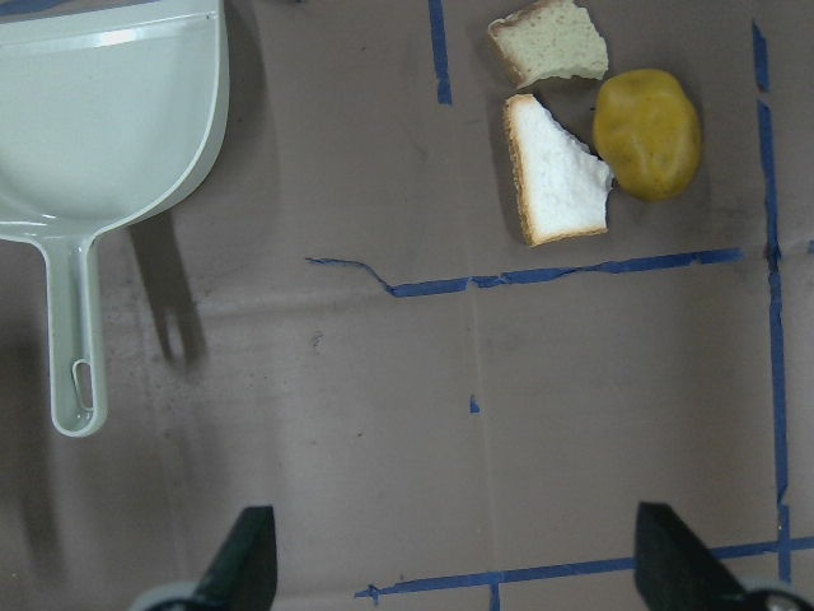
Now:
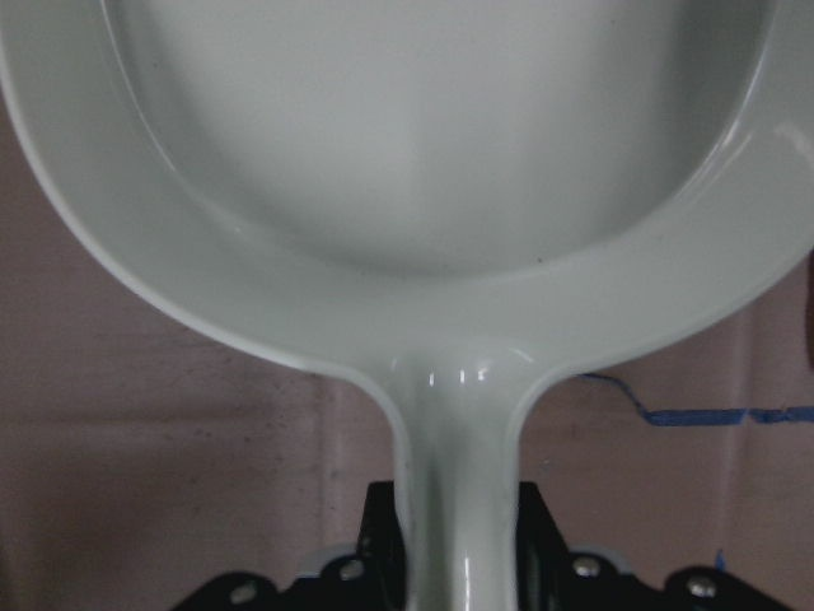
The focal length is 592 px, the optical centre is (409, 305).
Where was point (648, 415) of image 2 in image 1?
[391, 289]
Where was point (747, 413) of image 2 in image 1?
[469, 281]
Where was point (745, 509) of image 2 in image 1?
[484, 361]
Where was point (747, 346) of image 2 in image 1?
[458, 227]
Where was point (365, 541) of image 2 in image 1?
on the gripper
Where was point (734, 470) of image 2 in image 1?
[468, 328]
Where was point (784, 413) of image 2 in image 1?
[499, 278]
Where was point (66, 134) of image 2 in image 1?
out of view
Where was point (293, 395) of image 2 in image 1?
[115, 299]
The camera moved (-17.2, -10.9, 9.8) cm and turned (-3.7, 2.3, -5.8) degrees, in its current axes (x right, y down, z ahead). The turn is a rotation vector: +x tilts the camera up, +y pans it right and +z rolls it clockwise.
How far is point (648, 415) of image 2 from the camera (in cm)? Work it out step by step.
Same point in image 1: (391, 289)
Lens distortion: small
Without the rotation = (391, 289) rotated by (3.7, -2.3, 5.8) degrees = (371, 248)
Disparity in x = 371 - 648 = -277 px
Pixels from centre = 371 - 409 = -38 px
Depth = (focal length × move right - pixels from centre × move ahead) / disparity = (592 × (-17.2) - (-38) × 9.8) / (-277) = (-10182.4 - (-372.4)) / (-277) = -9810 / (-277) = 35.4 cm
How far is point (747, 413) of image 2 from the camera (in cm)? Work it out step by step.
Same point in image 1: (469, 281)
Lens distortion: small
Without the rotation = (469, 281) rotated by (3.7, -2.3, 5.8) degrees = (449, 248)
Disparity in x = 449 - 747 = -298 px
Pixels from centre = 449 - 409 = 40 px
Depth = (focal length × move right - pixels from centre × move ahead) / disparity = (592 × (-17.2) - 40 × 9.8) / (-298) = (-10182.4 - 392) / (-298) = -10574.4 / (-298) = 35.5 cm
